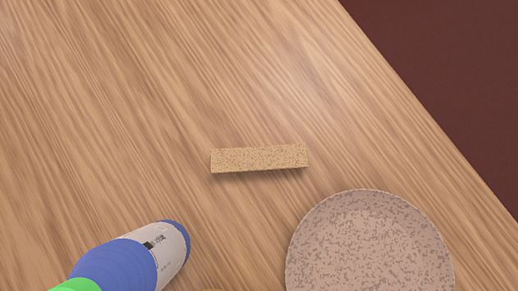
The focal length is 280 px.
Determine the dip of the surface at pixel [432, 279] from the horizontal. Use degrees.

27 deg

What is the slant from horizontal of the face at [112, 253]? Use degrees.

66 deg

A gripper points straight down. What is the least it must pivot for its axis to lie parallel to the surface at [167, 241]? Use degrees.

0 deg

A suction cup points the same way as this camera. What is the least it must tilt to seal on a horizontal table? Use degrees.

6 deg

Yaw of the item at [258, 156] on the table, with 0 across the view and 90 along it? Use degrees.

4 deg

